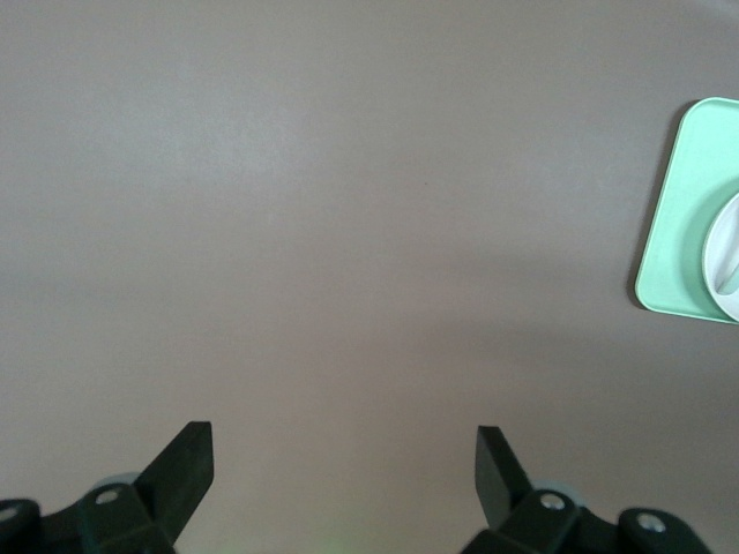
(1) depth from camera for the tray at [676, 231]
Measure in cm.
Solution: 56.6 centimetres
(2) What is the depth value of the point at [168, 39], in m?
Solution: 0.528 metres
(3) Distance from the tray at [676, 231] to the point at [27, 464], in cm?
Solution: 93.4 centimetres
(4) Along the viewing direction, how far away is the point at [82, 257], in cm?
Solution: 57.4 centimetres
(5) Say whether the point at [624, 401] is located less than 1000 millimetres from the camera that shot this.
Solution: Yes
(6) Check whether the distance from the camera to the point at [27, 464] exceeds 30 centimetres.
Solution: Yes
